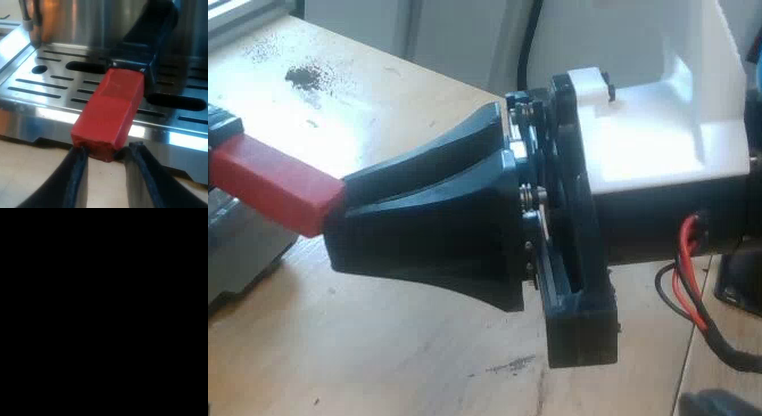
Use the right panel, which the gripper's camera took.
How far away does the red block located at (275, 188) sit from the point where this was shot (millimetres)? 247 mm
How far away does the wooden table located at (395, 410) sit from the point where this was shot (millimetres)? 371 mm
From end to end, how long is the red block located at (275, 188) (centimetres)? 5 cm
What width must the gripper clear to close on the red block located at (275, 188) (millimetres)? 24 mm
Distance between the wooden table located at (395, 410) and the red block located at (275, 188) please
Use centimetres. 16 cm
